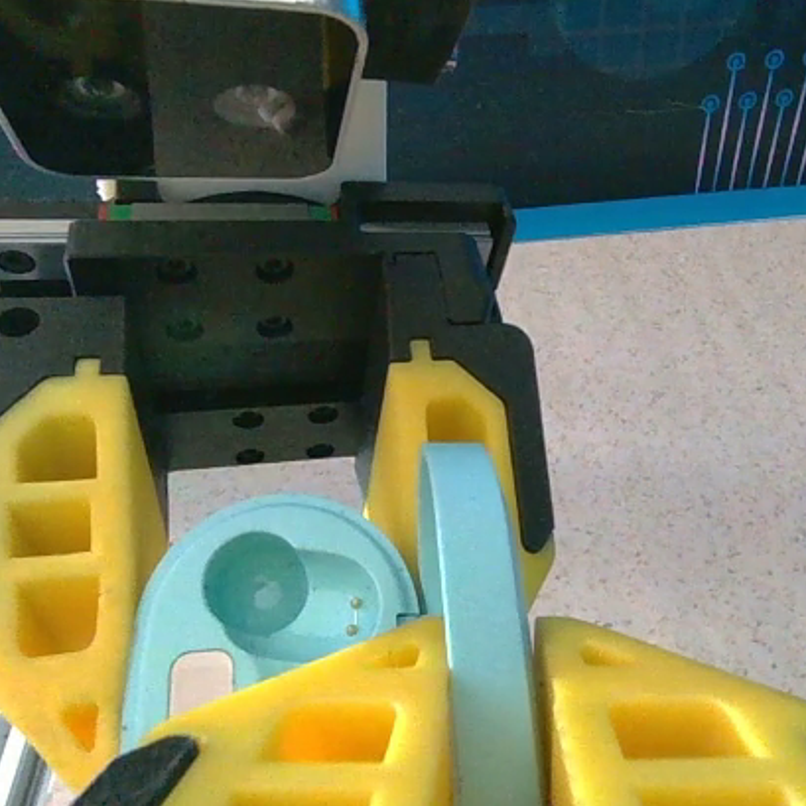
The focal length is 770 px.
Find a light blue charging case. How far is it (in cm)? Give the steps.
Location: (280, 582)
Endpoints: (133, 649), (382, 535)
Size in pixels = sqrt((382 - 133)^2 + (649 - 535)^2) = 274 px
Actual size: about 3.7 cm
Distance from the camera = focal length * actual size / size in pixels = 770 * 3.7 / 274 = 10.4 cm
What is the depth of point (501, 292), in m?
0.677
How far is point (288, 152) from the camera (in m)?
0.107
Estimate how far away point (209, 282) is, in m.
0.132
